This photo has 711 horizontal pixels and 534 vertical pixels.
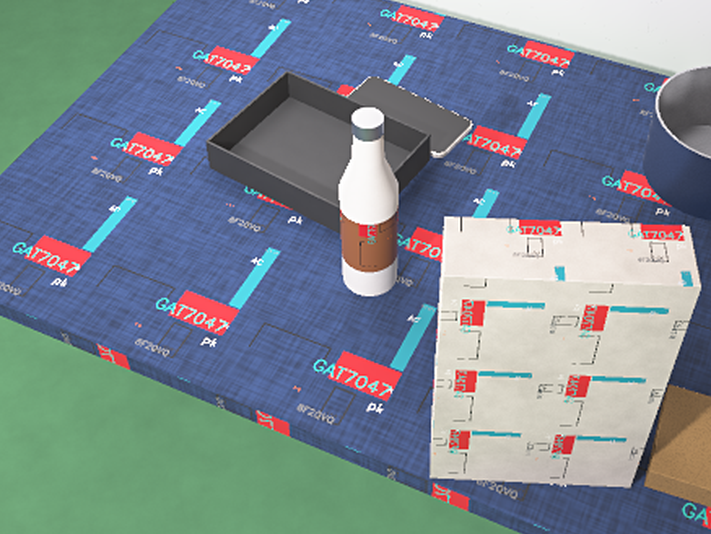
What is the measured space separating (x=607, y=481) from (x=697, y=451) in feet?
0.287

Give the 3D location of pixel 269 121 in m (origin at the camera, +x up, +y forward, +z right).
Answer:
(0.184, 1.315, -0.109)

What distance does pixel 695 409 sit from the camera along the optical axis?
1.001 metres

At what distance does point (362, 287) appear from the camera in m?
1.125

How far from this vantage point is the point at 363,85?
134.9 centimetres

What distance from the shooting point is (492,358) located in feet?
2.755

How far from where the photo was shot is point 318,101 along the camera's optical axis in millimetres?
1317

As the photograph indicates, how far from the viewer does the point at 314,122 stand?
131.2cm

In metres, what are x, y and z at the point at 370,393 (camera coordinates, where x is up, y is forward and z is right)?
(-0.126, 1.055, 0.015)

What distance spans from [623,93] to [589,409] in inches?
23.31

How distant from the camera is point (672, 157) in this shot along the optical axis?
45.88 inches

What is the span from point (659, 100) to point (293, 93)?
17.90 inches

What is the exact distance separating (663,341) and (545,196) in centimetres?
44.3

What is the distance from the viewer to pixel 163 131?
1.311 metres

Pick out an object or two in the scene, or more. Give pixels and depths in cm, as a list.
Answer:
- phone (414,113): 131.2 cm
